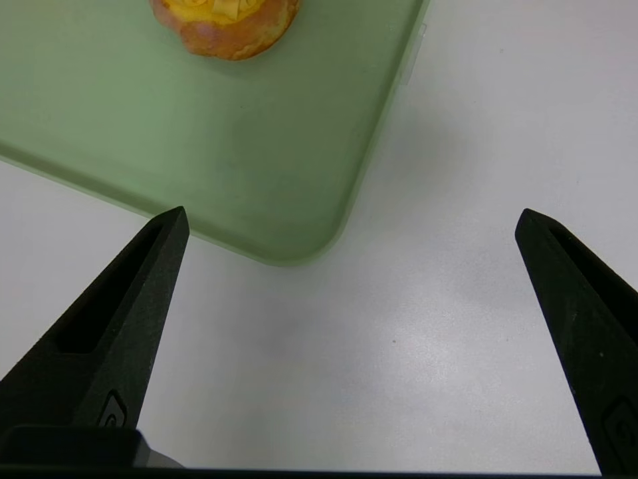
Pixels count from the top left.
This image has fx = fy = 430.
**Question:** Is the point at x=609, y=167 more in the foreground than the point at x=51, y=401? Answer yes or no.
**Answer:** no

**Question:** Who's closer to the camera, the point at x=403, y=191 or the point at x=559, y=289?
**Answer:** the point at x=559, y=289

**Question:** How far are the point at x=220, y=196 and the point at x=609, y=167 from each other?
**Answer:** 7.9 inches

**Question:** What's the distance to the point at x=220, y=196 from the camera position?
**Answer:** 9.4 inches

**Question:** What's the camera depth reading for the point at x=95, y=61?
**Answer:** 9.3 inches

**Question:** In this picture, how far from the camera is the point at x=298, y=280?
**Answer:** 9.5 inches

